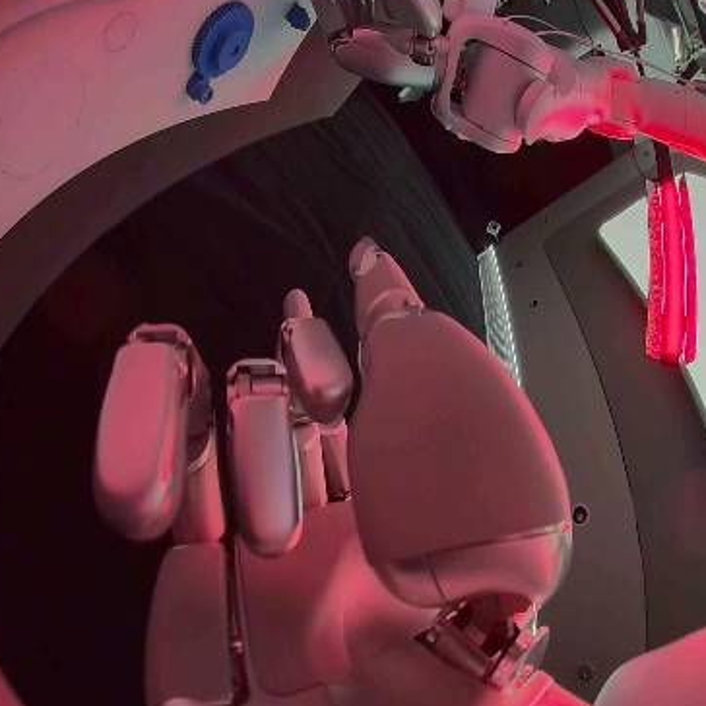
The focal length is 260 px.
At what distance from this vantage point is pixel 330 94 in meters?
0.492

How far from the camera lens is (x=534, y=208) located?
243.9 centimetres

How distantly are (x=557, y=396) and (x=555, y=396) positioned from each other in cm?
1.5

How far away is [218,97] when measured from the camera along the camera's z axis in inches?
8.27

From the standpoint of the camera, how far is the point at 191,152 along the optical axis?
25.2cm

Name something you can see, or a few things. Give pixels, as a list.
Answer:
- gear [220,39]

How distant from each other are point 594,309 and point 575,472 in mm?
1040

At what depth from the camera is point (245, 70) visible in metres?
0.210

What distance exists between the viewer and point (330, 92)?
48.0cm

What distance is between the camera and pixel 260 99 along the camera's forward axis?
287 millimetres

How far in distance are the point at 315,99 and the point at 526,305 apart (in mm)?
2313

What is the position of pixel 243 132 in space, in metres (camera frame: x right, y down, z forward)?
(-0.175, -0.274, 0.333)

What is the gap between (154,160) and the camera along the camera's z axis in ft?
0.651

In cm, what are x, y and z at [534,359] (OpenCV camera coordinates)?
(143.0, 4.9, 175.6)
